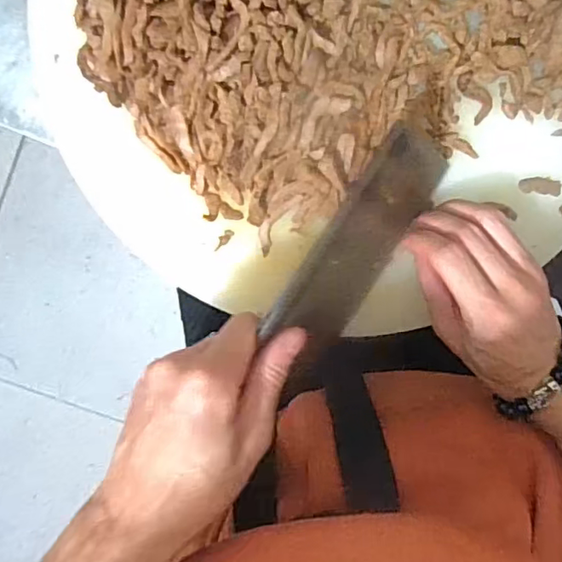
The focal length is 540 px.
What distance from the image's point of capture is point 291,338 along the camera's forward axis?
0.321 metres

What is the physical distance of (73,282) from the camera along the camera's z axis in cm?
141.4

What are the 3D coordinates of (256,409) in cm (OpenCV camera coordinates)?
(-1.0, 6.6, 30.9)

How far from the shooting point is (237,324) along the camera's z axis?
0.312 metres

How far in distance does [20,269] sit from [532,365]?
1.330m

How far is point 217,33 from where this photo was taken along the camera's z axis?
0.325 meters

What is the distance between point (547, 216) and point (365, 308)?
0.481 ft

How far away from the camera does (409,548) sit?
26.2 centimetres

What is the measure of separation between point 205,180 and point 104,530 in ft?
0.659

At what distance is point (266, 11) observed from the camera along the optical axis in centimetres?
31.9

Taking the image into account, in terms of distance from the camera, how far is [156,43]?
1.082 ft

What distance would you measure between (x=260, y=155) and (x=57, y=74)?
0.144m

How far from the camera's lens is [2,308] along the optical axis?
4.794 feet

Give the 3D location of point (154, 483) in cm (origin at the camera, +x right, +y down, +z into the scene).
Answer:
(-5.7, 9.3, 28.5)

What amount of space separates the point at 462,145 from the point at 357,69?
3.51 inches

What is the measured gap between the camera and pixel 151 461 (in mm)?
287

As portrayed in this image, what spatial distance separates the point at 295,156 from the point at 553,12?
0.611ft

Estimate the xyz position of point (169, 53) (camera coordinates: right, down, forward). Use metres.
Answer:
(-0.068, -0.143, 0.328)
